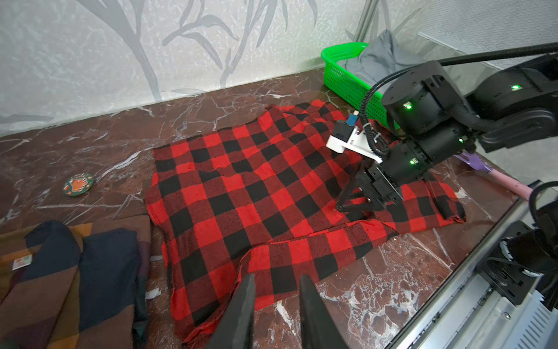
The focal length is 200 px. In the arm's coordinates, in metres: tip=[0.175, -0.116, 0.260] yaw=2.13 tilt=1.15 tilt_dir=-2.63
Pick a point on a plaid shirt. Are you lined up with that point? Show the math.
Plaid shirt: at (248, 183)
Spot straight below the gripper: (258, 326)
Gap right in the image ≈ -0.033 m
Gap up in the image ≈ 0.235 m
Image right, in the arm's axes = (cos(yaw), sin(yaw)) = (cos(2.13), sin(2.13)) = (-0.531, 0.848)
Image up, in the arm's axes = (-sin(yaw), cos(yaw)) = (-0.848, -0.531)
Move = gap right × image right + gap up × image up = -0.033 × (-0.531, 0.848) + 0.235 × (-0.848, -0.531) = (-0.182, -0.153) m
Goal = tip + move = (0.175, -0.116) + (-0.182, -0.153) = (-0.007, -0.269) m
Distance to move = √((-0.182)² + (-0.153)²) = 0.238 m
Lined up (within 0.02 m)? 0.238 ≥ 0.02, so no
